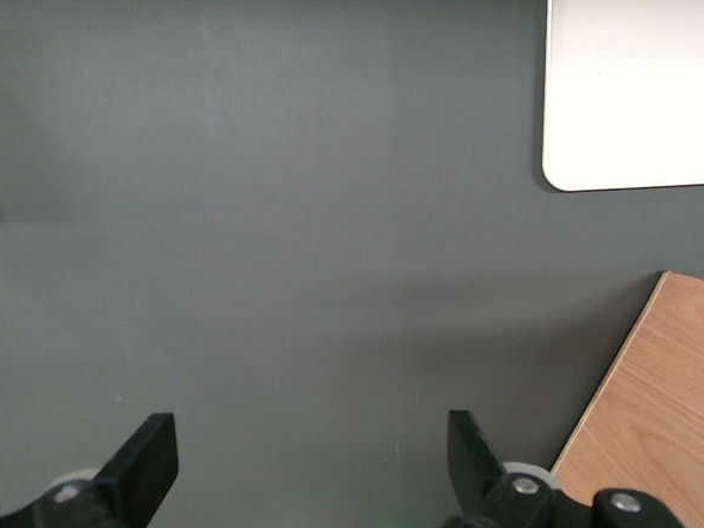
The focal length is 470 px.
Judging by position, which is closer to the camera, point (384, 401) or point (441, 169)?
point (441, 169)

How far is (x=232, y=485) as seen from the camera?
65.5cm

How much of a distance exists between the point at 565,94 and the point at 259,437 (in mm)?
589

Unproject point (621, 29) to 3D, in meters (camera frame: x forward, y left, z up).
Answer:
(0.541, -0.311, 0.271)

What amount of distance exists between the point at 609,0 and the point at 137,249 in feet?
2.075

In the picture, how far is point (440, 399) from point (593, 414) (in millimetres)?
197

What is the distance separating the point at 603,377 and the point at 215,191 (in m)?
0.569

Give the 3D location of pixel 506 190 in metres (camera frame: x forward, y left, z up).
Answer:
(0.578, -0.191, 0.091)

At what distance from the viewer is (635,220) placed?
0.590 m

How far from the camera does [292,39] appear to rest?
53.5 cm

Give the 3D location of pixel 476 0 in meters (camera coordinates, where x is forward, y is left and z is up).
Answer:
(0.532, -0.142, 0.300)

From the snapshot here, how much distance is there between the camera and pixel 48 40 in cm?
52.7

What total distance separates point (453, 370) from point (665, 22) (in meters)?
0.483

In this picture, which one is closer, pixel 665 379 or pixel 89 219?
pixel 665 379

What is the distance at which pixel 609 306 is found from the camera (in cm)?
61.3

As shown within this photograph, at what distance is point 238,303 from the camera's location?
599 mm

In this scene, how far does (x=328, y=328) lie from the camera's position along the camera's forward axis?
0.609 metres

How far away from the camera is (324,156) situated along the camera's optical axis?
0.563 meters

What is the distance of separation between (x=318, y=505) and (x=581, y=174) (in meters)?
0.571

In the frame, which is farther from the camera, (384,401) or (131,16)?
(384,401)

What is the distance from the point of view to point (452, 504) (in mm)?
670
